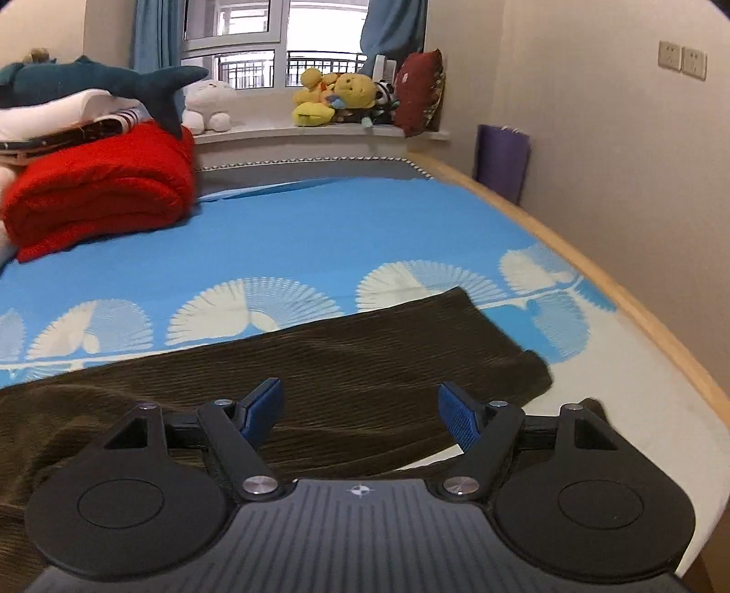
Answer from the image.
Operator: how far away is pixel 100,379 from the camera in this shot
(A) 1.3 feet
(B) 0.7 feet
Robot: (A)
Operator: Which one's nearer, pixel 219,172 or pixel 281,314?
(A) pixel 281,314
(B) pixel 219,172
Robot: (A)
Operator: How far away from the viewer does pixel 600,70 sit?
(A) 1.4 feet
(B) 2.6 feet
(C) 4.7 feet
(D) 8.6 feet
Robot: (B)
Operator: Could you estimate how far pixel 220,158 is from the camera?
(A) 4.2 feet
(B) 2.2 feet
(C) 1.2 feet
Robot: (A)
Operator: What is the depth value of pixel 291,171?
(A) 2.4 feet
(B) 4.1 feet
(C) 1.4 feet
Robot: (B)
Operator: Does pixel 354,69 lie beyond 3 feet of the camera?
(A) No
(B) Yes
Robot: (B)
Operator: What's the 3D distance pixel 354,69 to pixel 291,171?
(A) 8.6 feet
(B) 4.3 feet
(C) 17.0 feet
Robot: (B)
